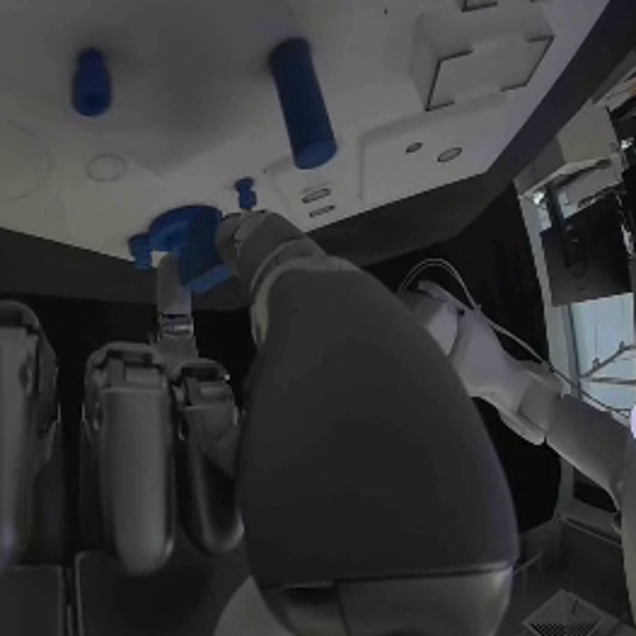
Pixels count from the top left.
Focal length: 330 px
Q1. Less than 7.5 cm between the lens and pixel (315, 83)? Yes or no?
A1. No

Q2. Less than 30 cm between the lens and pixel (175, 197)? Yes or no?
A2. Yes

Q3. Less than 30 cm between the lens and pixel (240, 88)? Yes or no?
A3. Yes

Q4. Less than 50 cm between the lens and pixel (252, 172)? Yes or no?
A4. Yes

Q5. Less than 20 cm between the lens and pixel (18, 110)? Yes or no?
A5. Yes

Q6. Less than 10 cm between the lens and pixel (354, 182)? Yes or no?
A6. No

